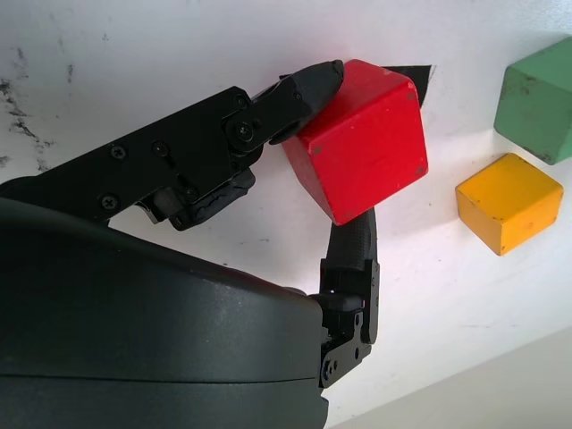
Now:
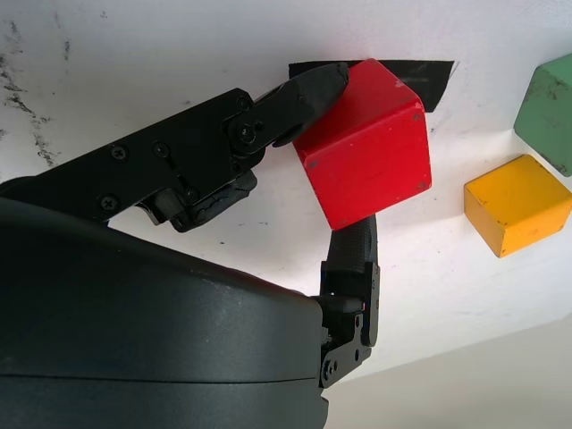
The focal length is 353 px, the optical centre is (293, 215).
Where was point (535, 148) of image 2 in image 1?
[518, 143]
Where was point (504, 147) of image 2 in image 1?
[488, 147]
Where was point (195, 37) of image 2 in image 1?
[190, 54]
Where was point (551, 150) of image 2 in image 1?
[533, 142]
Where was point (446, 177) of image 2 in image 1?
[437, 180]
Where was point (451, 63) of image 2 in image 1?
[429, 67]
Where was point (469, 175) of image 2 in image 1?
[459, 177]
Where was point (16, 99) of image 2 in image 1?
[21, 124]
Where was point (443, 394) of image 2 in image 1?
[463, 417]
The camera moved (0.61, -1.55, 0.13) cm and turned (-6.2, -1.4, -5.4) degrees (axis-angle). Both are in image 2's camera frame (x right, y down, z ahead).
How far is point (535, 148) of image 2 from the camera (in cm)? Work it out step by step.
In image 1: (518, 143)
Lens distortion: small
Without the rotation = (518, 143) rotated by (6.2, 1.4, 5.4) degrees = (544, 124)
Parallax in y = 124 - 148 = -24 px
Pixels from centre = 124 - 215 = -91 px
Depth = (focal length * move down - pixels from centre * move ahead) / parallax = (353 * (-1.55) - (-91) * 0.13) / (-24) = (-547.15 - (-11.83)) / (-24) = -535.32 / (-24) = 22.3 cm
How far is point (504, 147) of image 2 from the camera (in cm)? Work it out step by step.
In image 1: (488, 147)
Lens distortion: small
Without the rotation = (488, 147) rotated by (6.2, 1.4, 5.4) degrees = (512, 125)
Parallax in y = 125 - 147 = -22 px
Pixels from centre = 125 - 215 = -90 px
Depth = (focal length * move down - pixels from centre * move ahead) / parallax = (353 * (-1.55) - (-90) * 0.13) / (-22) = (-547.15 - (-11.7)) / (-22) = -535.45 / (-22) = 24.3 cm
